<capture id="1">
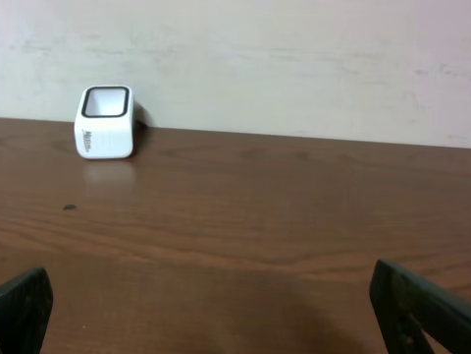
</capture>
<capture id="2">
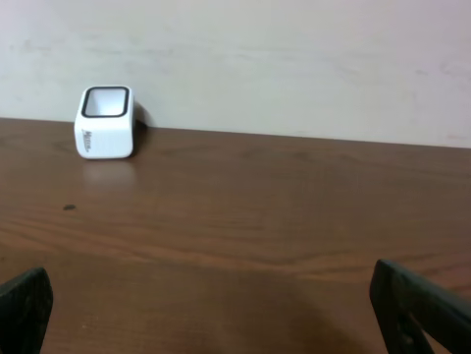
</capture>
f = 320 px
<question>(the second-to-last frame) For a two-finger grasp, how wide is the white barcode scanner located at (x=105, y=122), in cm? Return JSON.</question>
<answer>{"value_cm": 8.7}</answer>
